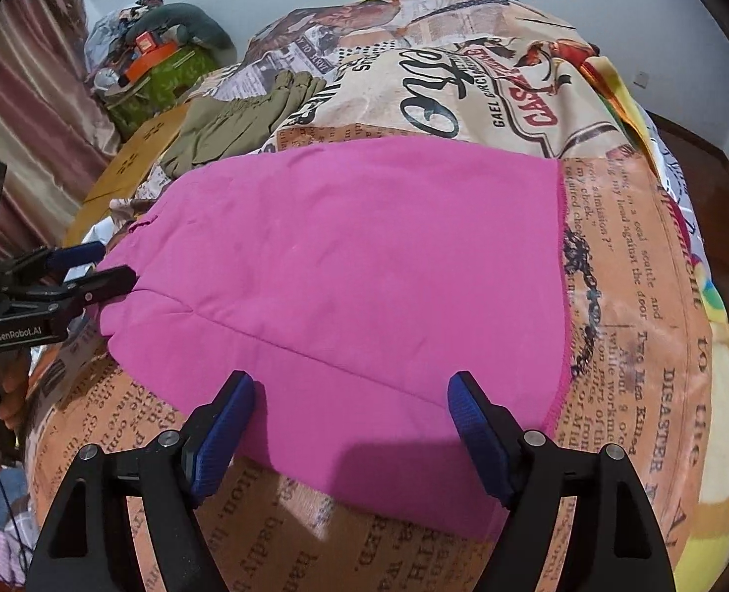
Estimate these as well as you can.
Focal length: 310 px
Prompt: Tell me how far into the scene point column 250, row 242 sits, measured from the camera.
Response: 6.2 in

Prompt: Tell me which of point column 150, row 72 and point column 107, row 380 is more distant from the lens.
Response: Point column 150, row 72

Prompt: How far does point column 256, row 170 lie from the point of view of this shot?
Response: 8.0 in

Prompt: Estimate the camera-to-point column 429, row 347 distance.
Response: 4.9 in

